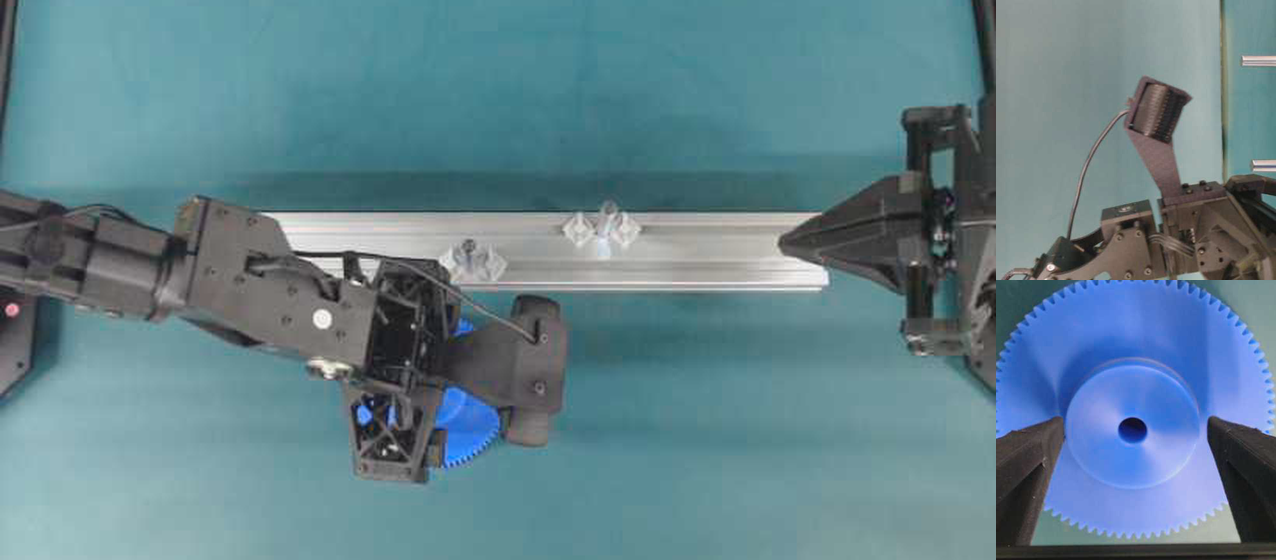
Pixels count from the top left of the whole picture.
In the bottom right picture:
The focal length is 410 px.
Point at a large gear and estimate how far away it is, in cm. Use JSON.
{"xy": [1133, 405], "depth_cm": 19.0}
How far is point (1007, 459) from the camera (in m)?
0.114
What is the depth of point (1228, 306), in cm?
19.5
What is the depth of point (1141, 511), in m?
0.218
